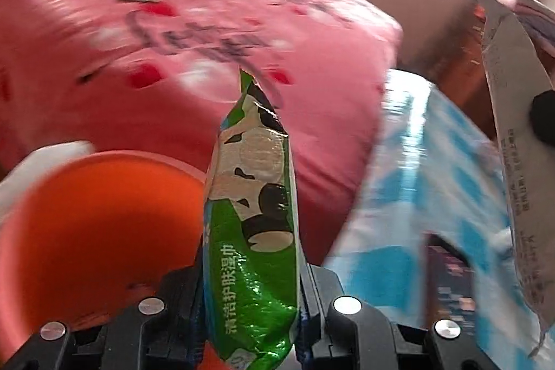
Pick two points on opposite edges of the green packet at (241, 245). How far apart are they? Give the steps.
Physical size ≈ 2.5 cm
Endpoints: (203, 247), (298, 244)
Size in the image = √((298 − 203)² + (247 − 244)²) = 95 px
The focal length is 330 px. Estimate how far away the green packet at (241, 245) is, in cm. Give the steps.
Depth = focal length × physical size ÷ size in the image = 330 × 2.5 ÷ 95 = 8.7 cm
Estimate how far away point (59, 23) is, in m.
0.433
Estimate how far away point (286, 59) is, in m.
0.612
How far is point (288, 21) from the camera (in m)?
0.774
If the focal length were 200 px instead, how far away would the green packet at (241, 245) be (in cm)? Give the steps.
Depth = focal length × physical size ÷ size in the image = 200 × 2.5 ÷ 95 = 5.3 cm
